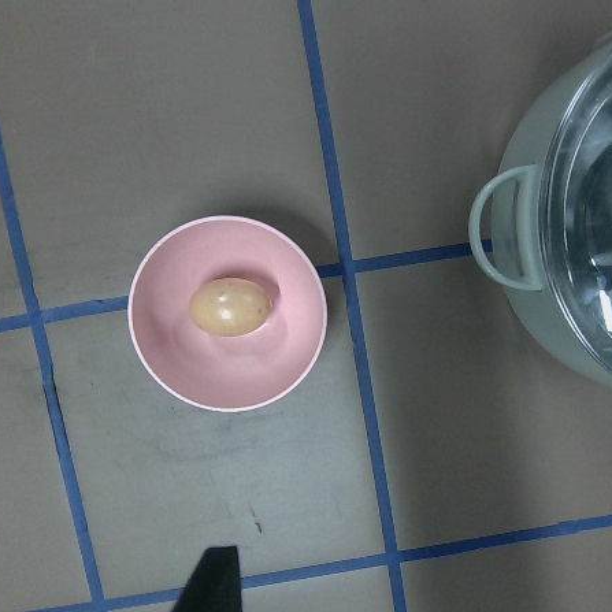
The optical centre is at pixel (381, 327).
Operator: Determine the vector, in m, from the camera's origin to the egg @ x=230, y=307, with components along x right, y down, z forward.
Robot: (-0.104, -0.014, 0.438)
